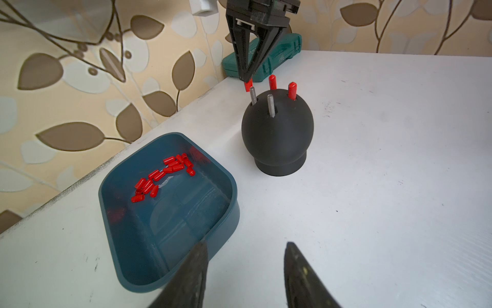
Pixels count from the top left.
Q1. How far must the end effector move forward until its tips are level with the black dome at (277, 138)? Answer in a sentence.
A1. The forward distance from the fingertips along the approach axis to the black dome at (277, 138) is 160 mm.

Q2. Do you know how far the fingertips are from the blue tray at (235, 211)? Answer in a sentence.
A2. The blue tray at (235, 211) is located 133 mm from the end effector's fingertips.

Q3. What lateral offset do the fingertips have to make up to be aligned with the black dome at (277, 138)? Answer in a sentence.
A3. Seen from the wrist camera, the black dome at (277, 138) is offset from the fingertips by 44 mm right.

